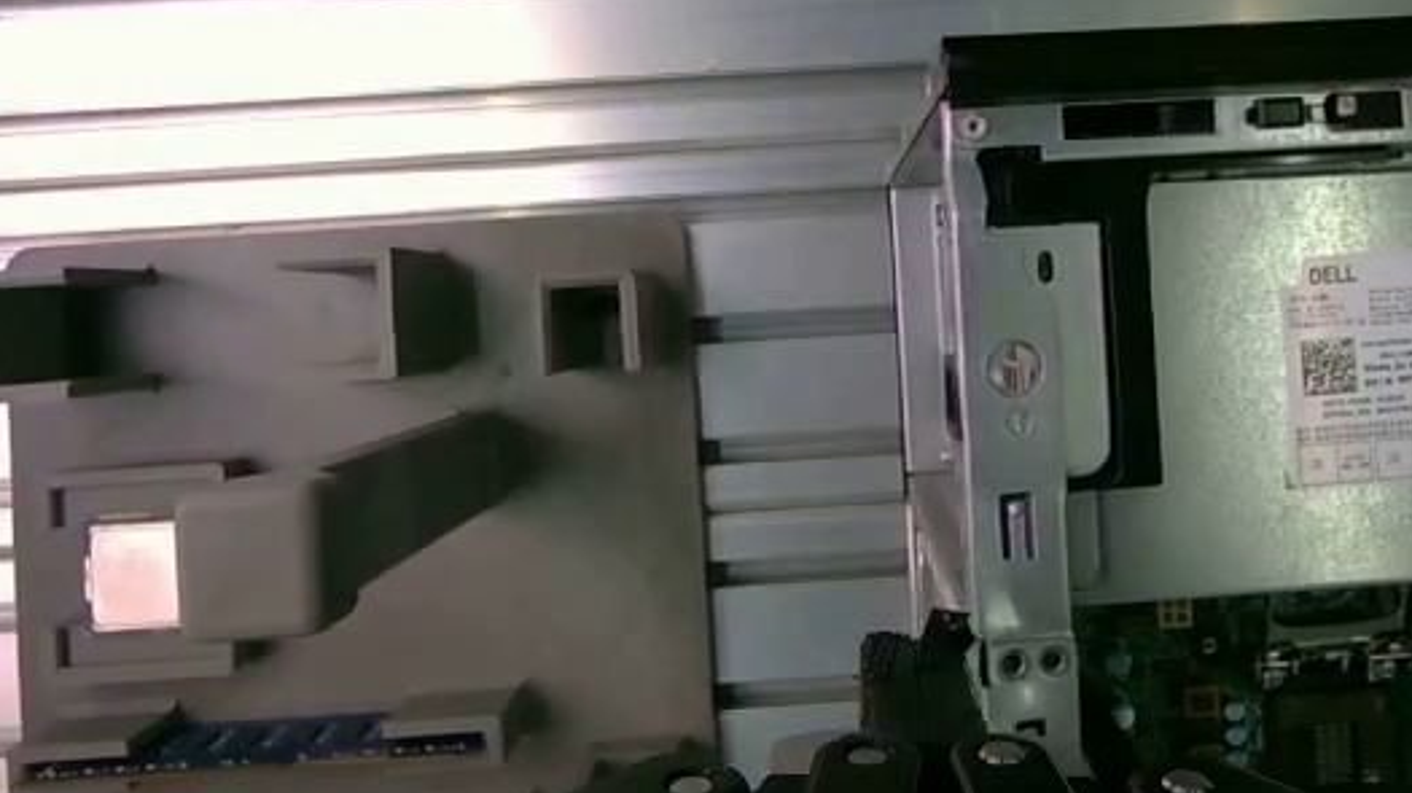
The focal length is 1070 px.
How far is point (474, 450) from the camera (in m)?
0.321
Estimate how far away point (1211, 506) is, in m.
0.193
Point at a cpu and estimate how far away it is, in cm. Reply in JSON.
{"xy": [127, 576], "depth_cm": 32.4}
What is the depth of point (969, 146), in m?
0.185
